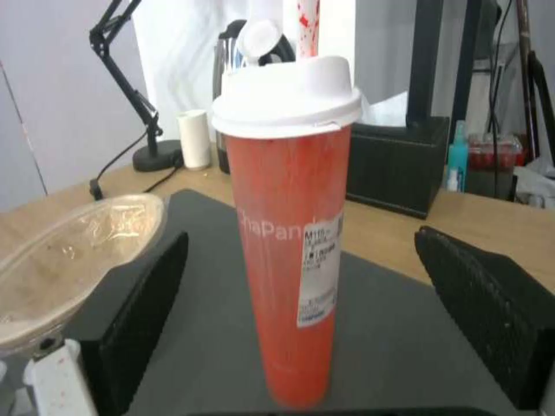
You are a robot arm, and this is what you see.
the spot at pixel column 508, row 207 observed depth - 445 mm
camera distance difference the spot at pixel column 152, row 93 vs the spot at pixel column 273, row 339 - 891 mm
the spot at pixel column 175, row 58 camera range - 938 mm
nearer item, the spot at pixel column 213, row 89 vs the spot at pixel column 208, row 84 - the spot at pixel column 213, row 89
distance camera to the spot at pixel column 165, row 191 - 605 mm
